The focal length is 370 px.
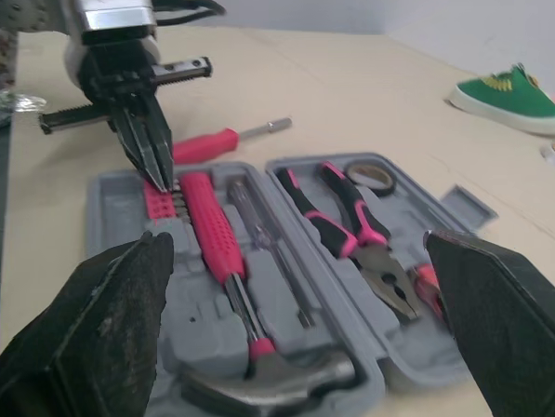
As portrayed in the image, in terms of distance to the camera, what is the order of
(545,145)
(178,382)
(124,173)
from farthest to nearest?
(545,145) → (124,173) → (178,382)

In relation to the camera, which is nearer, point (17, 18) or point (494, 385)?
point (494, 385)

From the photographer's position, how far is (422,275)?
0.217 meters

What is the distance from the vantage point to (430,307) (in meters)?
0.206

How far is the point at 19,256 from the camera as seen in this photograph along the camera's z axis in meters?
0.214

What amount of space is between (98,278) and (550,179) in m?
0.464

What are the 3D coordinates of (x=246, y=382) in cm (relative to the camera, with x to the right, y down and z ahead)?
(-1.3, 7.6, 16.0)

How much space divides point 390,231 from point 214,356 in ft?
0.475

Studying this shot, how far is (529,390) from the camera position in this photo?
0.202 ft

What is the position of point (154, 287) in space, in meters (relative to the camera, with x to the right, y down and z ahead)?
(-0.029, 0.018, 0.085)

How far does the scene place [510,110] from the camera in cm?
54.2

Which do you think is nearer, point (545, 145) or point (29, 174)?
point (29, 174)

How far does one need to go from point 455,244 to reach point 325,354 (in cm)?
10.6

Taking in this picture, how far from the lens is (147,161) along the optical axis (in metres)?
0.247

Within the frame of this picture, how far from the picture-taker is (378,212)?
0.263m

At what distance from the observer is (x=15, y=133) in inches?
12.65

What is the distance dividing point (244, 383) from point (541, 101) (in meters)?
0.601

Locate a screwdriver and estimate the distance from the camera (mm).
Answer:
[202, 146], 303 mm
